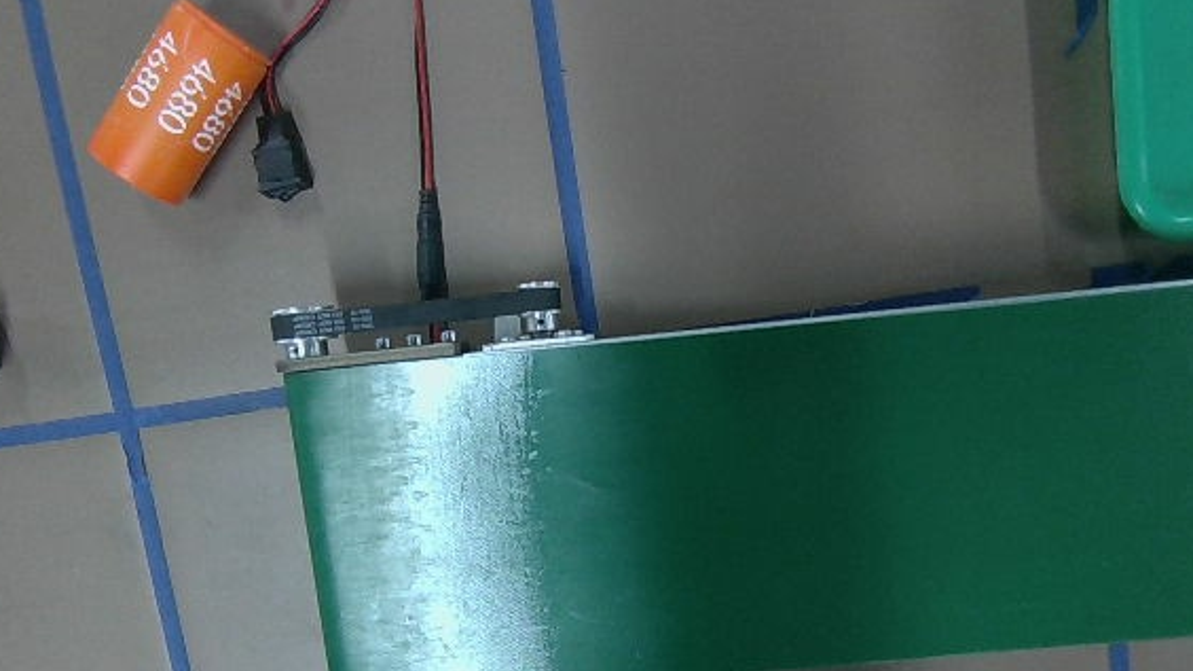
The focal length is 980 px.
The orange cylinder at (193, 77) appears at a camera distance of 42.6cm.
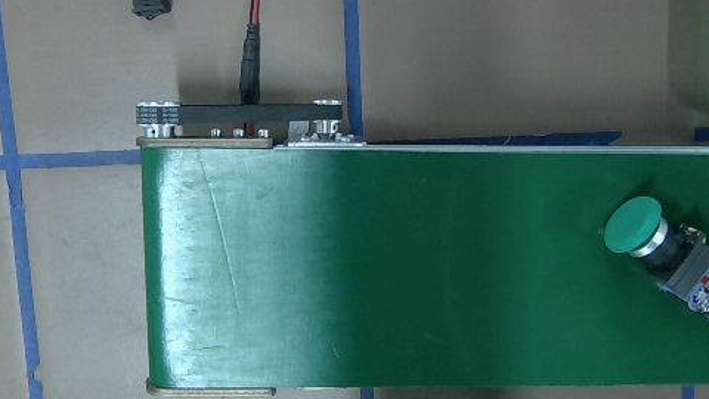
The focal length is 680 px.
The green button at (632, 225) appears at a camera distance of 40.9cm.
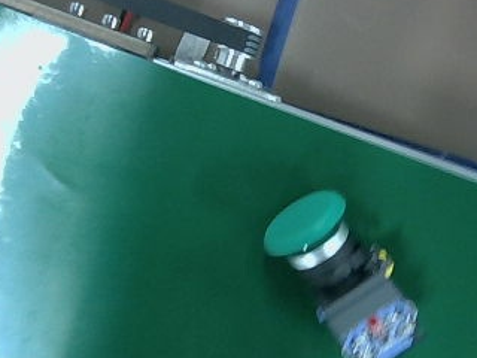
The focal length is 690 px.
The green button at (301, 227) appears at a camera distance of 29.7cm.
